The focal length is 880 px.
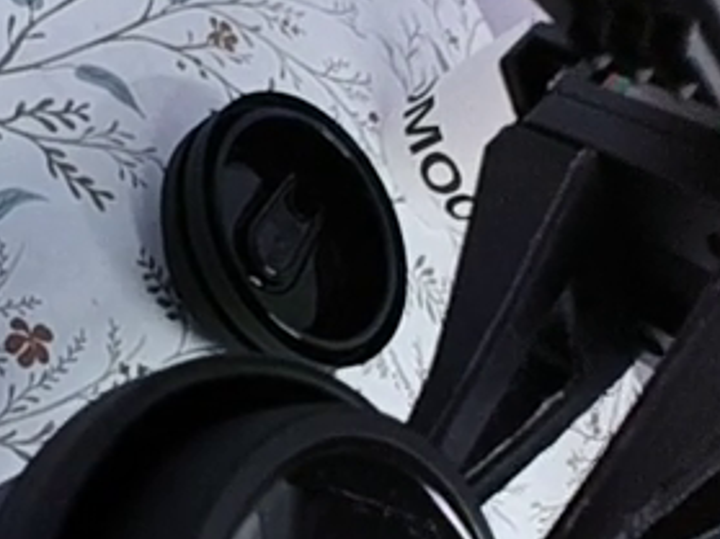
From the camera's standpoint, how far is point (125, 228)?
25.3 cm

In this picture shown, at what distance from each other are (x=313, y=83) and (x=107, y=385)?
186 mm

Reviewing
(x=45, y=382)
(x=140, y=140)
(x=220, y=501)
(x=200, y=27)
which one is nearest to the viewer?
(x=220, y=501)

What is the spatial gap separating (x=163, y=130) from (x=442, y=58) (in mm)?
253

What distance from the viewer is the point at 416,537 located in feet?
0.365

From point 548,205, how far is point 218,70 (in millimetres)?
199

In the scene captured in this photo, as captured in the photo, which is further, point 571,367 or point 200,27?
point 200,27

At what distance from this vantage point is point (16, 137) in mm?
231

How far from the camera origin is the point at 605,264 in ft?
0.530

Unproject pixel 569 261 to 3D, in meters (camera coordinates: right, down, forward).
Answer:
(0.037, -0.002, 0.152)

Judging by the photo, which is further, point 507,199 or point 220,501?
point 507,199

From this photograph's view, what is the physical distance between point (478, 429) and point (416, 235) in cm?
25.1

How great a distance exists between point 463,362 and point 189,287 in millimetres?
118

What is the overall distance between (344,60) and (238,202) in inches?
5.87

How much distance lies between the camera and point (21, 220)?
0.730 feet

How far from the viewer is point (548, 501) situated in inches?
16.56

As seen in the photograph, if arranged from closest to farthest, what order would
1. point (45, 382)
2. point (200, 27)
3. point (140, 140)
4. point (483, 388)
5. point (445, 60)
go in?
1. point (483, 388)
2. point (45, 382)
3. point (140, 140)
4. point (200, 27)
5. point (445, 60)

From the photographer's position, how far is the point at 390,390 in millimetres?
337

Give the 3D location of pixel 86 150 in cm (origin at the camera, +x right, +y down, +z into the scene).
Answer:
(-8.0, -3.6, 25.1)

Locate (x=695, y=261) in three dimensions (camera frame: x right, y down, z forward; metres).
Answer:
(0.061, -0.002, 0.152)

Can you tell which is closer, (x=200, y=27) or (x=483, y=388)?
(x=483, y=388)

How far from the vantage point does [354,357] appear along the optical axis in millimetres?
266

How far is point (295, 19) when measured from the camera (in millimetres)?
377
